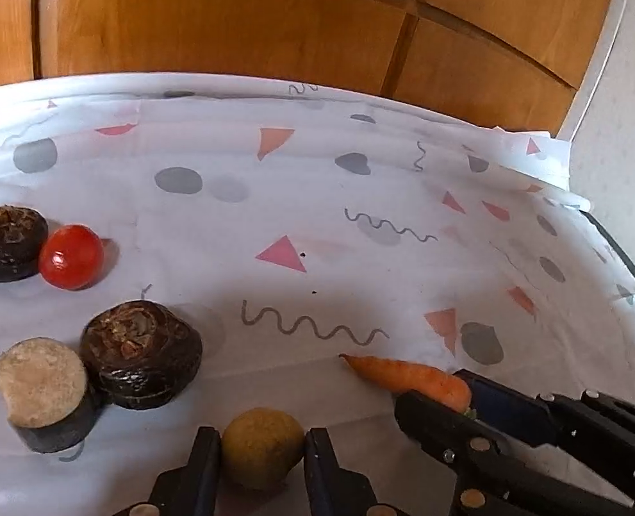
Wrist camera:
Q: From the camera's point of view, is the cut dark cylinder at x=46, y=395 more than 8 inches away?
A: nope
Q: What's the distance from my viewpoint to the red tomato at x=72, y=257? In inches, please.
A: 5.5 inches
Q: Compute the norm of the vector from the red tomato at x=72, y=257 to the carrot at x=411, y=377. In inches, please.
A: 5.8 inches
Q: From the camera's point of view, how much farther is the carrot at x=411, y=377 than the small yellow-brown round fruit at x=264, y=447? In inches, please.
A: 2.0 inches
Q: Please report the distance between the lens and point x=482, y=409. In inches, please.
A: 5.8 inches
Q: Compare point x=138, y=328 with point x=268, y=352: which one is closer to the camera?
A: point x=138, y=328
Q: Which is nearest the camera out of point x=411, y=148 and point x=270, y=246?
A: point x=270, y=246
